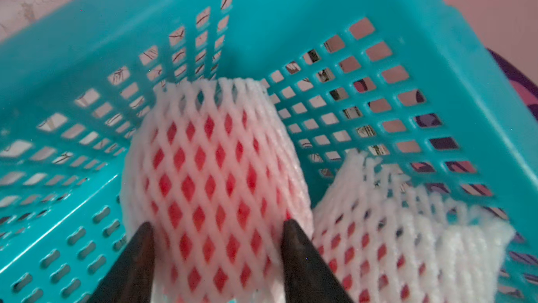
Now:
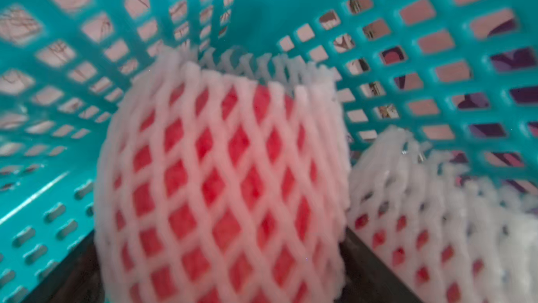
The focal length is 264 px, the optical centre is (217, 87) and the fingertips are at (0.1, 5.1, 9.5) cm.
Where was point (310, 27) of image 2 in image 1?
[280, 73]
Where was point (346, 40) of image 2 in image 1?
[306, 82]
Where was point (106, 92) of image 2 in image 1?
[118, 125]
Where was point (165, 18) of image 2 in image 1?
[169, 63]
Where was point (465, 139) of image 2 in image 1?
[398, 154]
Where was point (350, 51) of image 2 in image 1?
[310, 90]
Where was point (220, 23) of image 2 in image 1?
[212, 62]
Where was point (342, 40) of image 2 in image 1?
[303, 82]
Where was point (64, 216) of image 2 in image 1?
[84, 239]
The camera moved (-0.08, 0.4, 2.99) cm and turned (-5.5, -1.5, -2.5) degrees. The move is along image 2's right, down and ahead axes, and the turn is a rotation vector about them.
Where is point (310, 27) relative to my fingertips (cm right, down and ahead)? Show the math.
Match in image 1: (280, 73)
Lens distortion: small, but non-square pixels can throw off triangulation
Depth ≈ 11.4 cm
Right of the camera ≈ 4.0 cm
Down from the camera ≈ -2.4 cm
Offset = (right, down, depth) − fingertips = (4.0, -2.4, 11.4) − (0.1, 5.1, 9.5) = (3.9, -7.5, 1.9) cm
Would closing now pinch that exact spot? no
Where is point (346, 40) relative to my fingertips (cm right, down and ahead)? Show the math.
Match in image 1: (306, 82)
Lens distortion: small
With the camera's turn undone = (306, 82) rotated by (5.5, 1.5, 2.5) degrees = (315, 60)
Parallax in x = 315 − 346 = -31 px
Pixels from centre = 315 − 217 = 98 px
Depth = (focal length × move right − pixels from centre × move ahead) / parallax = (264 × (-0.08) − 98 × 2.99) / (-31) = (-21.12 − 293.02) / (-31) = -314.14 / (-31) = 10.1 cm
Right of the camera ≈ 4.9 cm
Down from the camera ≈ -1.6 cm
Offset = (right, down, depth) − fingertips = (4.9, -1.6, 10.1) − (0.1, 5.1, 9.5) = (4.8, -6.7, 0.6) cm
Would closing now pinch that exact spot? no
